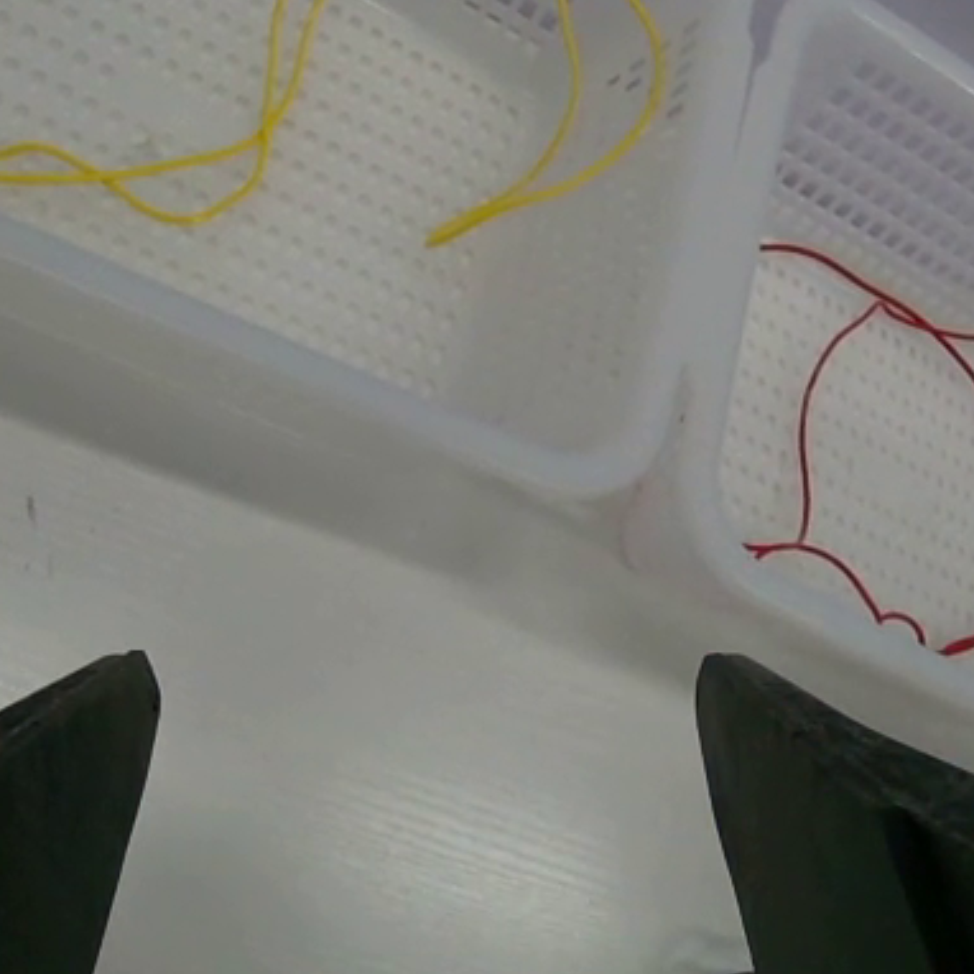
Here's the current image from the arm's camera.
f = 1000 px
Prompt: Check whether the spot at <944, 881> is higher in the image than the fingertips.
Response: Nope

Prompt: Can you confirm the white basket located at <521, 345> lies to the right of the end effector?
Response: Yep

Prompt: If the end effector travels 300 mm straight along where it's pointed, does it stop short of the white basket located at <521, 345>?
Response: Nope

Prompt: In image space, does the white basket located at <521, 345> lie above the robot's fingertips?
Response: Yep

